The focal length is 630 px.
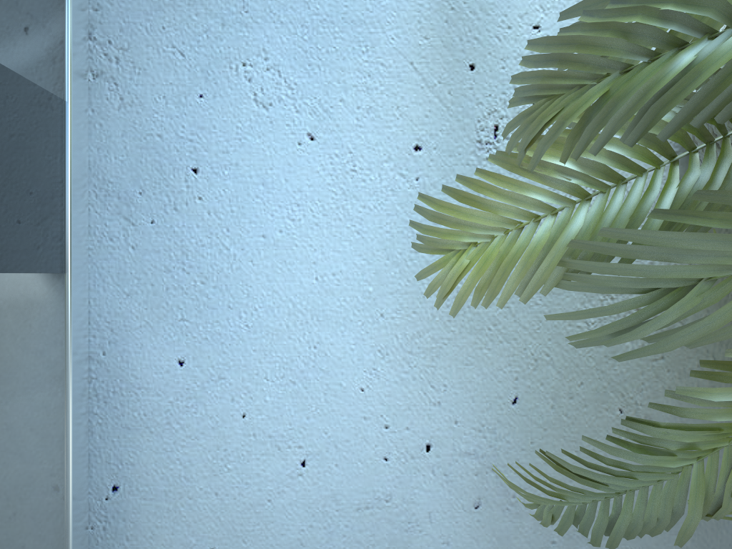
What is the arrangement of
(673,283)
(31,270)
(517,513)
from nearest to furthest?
(673,283) < (31,270) < (517,513)

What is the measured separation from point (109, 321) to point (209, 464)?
0.89ft

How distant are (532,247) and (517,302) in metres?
0.41

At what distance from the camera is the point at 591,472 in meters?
0.64

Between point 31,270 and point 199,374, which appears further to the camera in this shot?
point 199,374

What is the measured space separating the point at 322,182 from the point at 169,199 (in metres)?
0.24

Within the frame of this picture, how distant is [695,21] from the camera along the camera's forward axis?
14.8 inches

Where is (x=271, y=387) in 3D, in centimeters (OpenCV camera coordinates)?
(-15, 18, 98)

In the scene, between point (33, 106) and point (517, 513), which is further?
point (517, 513)

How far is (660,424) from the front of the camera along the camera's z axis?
571 mm

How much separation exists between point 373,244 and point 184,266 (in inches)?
11.6

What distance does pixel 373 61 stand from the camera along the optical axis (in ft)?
3.21

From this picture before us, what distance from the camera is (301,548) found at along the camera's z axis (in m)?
0.98

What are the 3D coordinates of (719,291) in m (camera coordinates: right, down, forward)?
(0.26, 0.01, 0.47)

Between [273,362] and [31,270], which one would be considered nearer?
[31,270]

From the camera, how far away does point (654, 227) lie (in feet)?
1.72

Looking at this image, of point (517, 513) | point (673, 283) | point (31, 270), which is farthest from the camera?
point (517, 513)

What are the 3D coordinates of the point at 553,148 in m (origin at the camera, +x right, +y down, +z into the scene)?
(0.17, -0.11, 0.56)

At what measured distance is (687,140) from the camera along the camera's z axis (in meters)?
0.53

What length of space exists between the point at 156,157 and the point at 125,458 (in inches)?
18.4

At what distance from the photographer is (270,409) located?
0.98 meters

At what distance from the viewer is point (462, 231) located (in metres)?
0.63

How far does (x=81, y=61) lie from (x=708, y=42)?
871 mm
